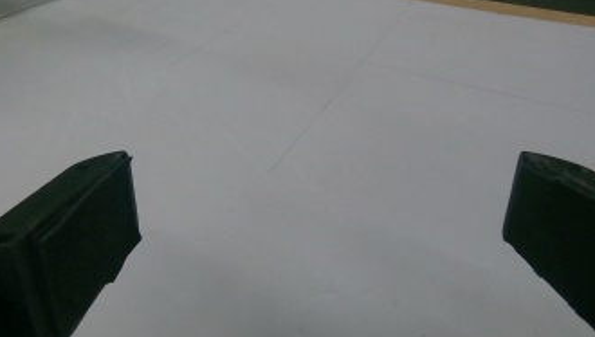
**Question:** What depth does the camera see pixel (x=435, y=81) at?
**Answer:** Approx. 26.5cm.

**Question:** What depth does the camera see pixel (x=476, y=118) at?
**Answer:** Approx. 23.4cm.

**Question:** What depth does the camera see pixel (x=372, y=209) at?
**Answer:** Approx. 17.9cm.

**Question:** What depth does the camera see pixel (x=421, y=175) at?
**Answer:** Approx. 19.6cm.

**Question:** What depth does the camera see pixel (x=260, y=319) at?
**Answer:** Approx. 14.0cm.

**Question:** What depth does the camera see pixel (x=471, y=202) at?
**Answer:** Approx. 18.3cm.

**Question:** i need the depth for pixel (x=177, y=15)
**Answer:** Approx. 34.6cm.

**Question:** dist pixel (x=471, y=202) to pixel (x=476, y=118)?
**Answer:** Approx. 7.3cm.

